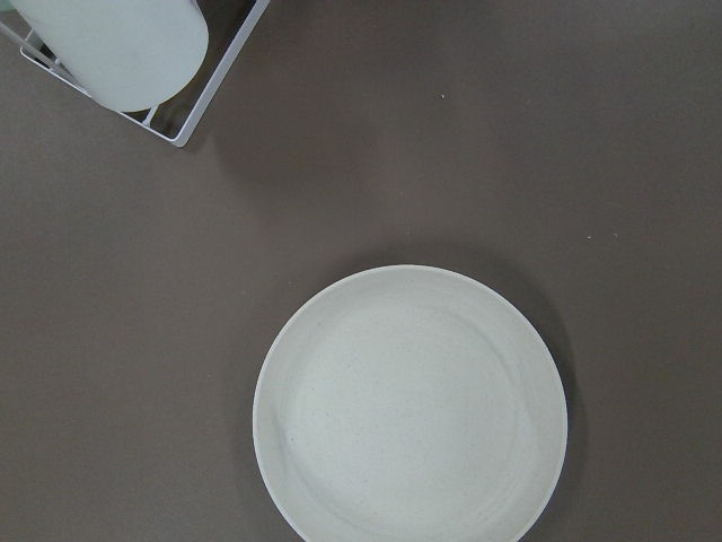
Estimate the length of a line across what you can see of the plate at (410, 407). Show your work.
Actual size ~ 20.1 cm
Opposite edges: (254, 403), (564, 403)
Apparent size = 564 - 254 = 310 px
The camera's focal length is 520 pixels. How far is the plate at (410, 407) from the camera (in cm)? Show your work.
Distance from the camera = focal length * actual size / apparent size = 520 * 20.1 / 310 = 33.7 cm
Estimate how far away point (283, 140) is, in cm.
37.8
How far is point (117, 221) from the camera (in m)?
0.38
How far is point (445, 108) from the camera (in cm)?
37.5
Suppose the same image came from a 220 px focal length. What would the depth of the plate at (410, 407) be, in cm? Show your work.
Distance from the camera = focal length * actual size / apparent size = 220 * 20.1 / 310 = 14.3 cm
